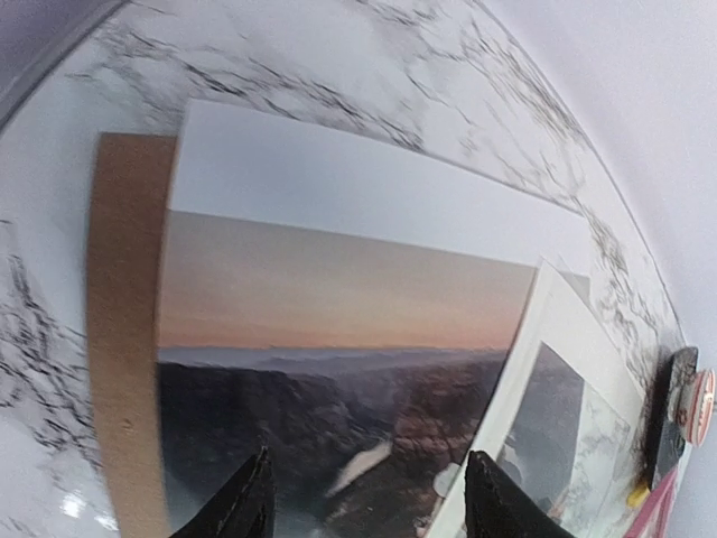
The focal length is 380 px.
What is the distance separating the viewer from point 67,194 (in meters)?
0.111

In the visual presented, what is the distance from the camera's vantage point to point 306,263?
6.19 inches

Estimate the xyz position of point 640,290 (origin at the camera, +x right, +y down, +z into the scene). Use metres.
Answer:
(0.310, 0.016, 0.349)

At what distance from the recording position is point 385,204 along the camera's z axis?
18.0cm

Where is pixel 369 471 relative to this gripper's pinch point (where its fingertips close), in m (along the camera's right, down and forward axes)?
(0.001, 0.042, 0.075)

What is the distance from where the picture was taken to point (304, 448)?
6.01 inches

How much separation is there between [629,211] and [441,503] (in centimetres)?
35.2

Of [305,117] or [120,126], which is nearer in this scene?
[120,126]

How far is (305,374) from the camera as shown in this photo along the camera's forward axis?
15.5 cm

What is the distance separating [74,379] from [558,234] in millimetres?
303

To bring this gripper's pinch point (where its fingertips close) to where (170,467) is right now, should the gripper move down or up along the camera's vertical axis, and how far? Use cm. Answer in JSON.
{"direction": "down", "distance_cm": 2.3}

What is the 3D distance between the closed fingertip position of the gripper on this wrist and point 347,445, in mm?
75

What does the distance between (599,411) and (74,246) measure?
1.314 ft

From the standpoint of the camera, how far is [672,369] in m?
0.354

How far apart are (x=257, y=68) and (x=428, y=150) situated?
100mm

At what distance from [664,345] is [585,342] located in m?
0.268

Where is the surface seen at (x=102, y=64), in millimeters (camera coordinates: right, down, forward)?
(-112, -90, 116)

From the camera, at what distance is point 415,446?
0.182 metres

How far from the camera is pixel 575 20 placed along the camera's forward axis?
0.754 feet

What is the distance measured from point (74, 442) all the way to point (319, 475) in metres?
0.108

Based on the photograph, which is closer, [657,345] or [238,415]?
[238,415]

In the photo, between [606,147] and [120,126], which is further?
[606,147]

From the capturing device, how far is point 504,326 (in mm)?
219

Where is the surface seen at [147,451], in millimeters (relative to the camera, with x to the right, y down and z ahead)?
(-86, 69, 121)

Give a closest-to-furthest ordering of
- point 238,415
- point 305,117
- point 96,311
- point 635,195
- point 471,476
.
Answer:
point 471,476, point 96,311, point 238,415, point 305,117, point 635,195

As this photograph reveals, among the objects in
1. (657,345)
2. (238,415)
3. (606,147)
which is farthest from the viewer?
(657,345)

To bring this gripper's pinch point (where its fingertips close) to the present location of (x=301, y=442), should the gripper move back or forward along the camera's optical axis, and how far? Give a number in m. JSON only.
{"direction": "forward", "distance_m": 0.060}
